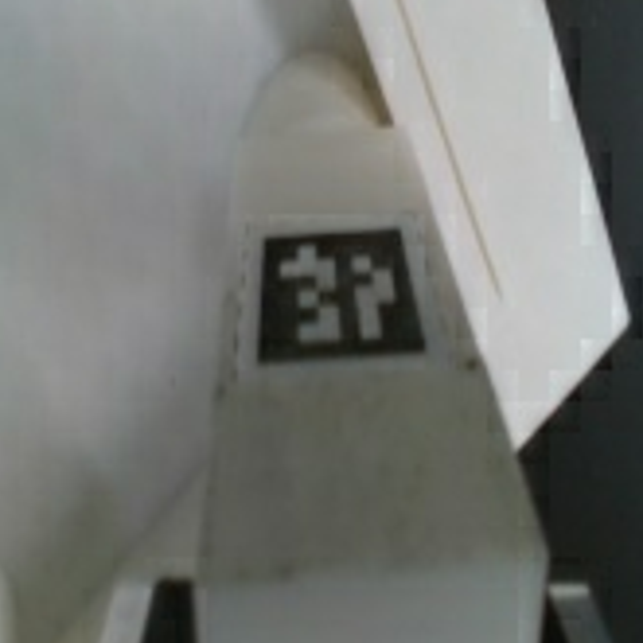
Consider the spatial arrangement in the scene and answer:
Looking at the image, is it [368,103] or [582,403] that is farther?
[582,403]

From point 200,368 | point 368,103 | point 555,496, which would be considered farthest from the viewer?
point 555,496

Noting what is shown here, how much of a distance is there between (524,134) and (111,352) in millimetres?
98

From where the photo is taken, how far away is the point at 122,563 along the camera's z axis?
0.162 meters

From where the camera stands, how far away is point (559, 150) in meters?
0.118

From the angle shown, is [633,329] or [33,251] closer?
[33,251]

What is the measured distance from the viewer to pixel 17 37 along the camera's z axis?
0.417 ft

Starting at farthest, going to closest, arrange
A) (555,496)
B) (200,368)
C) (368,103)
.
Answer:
(555,496), (200,368), (368,103)

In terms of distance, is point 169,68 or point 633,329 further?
point 633,329

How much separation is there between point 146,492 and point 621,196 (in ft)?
0.416

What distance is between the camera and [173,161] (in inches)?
5.43

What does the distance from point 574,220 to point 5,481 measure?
0.137m

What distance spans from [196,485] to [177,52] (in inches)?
2.38

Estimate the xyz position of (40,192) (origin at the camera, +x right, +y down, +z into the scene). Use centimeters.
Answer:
(-6.3, -1.6, 13.6)

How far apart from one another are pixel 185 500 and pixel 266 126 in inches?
2.37

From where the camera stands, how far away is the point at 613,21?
142 millimetres

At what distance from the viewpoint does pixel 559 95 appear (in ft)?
0.378

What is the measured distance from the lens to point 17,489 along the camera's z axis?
15.5cm

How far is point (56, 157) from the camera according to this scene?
0.135m

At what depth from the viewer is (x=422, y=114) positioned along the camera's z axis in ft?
0.371

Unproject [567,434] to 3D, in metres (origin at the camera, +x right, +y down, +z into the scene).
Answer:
(0.067, 0.017, 0.172)

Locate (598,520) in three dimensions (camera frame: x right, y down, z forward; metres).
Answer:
(0.080, 0.032, 0.181)

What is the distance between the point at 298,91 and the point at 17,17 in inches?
2.31
